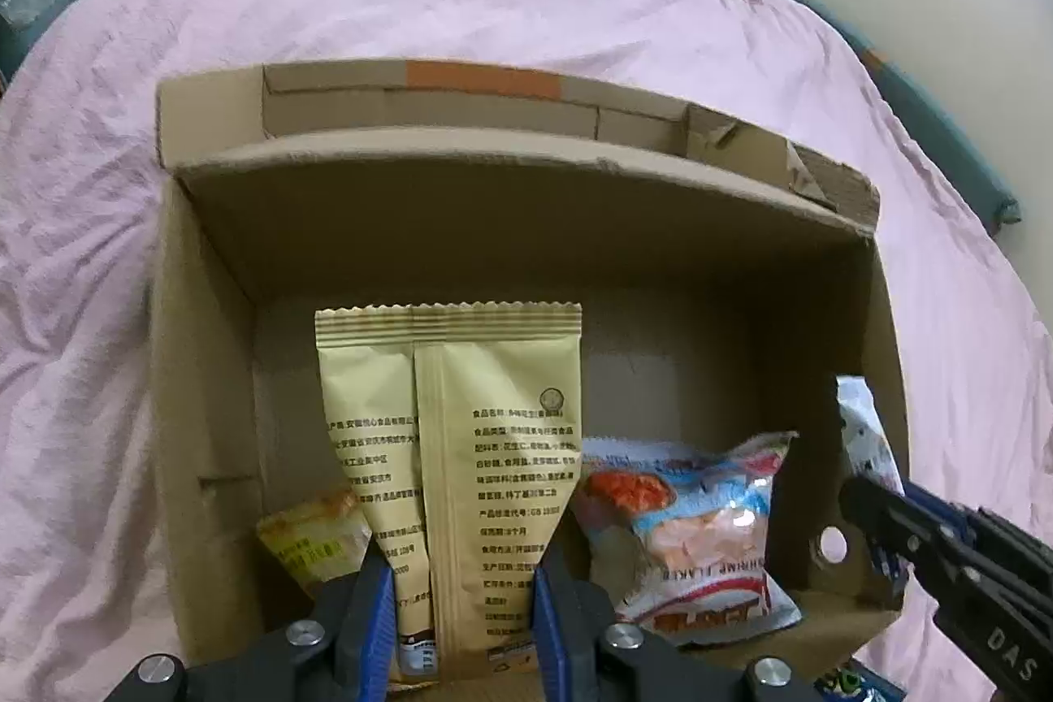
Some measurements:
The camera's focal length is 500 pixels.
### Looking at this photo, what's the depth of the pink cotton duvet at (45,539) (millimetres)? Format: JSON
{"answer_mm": 177}

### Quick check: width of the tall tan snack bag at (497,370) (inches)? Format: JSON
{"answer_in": 1.3}

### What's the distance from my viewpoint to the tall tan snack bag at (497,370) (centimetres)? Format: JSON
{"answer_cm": 10.7}

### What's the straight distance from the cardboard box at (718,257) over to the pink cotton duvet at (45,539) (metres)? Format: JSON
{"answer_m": 0.348}

